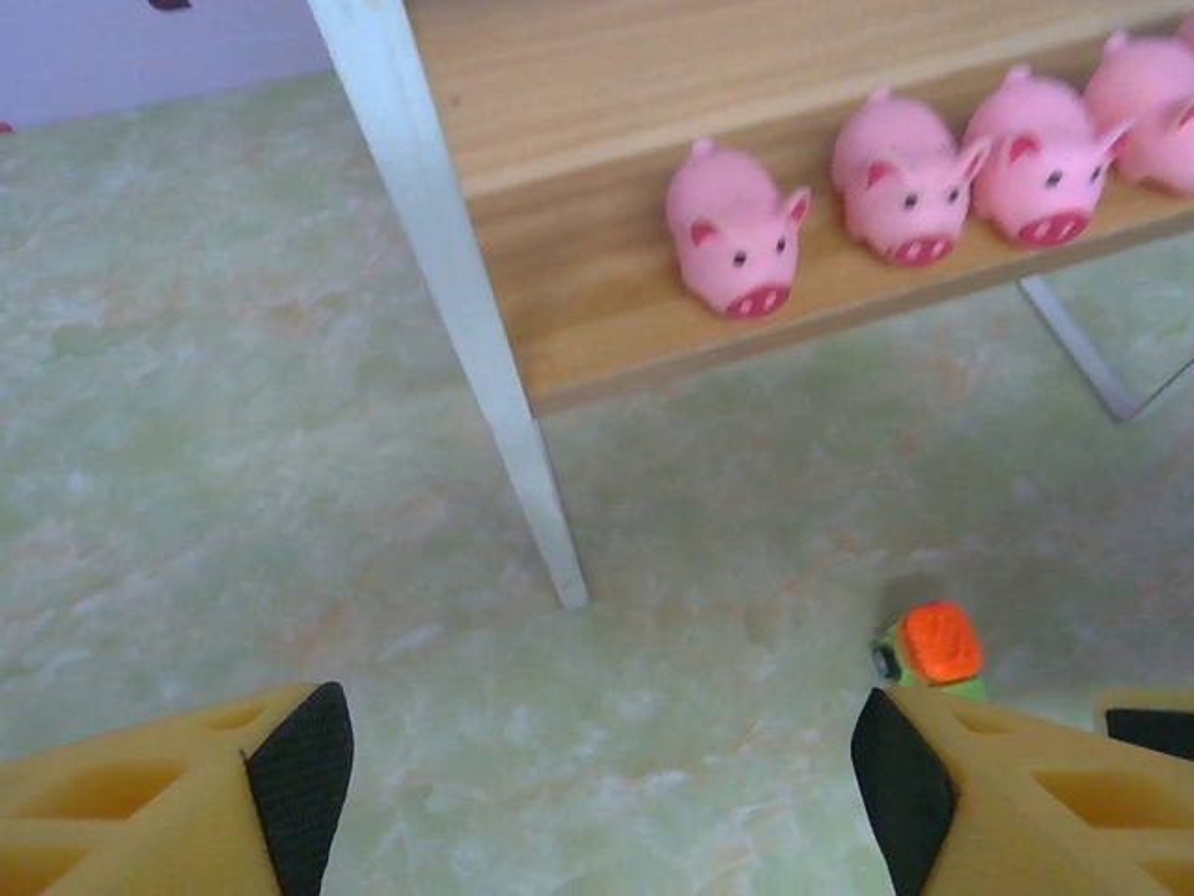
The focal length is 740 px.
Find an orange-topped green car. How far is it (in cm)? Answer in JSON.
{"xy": [930, 648], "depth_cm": 27.6}
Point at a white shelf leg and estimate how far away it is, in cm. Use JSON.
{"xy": [366, 32], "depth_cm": 10.0}
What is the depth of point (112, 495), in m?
0.373
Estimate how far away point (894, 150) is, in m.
0.190
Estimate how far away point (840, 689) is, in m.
0.304
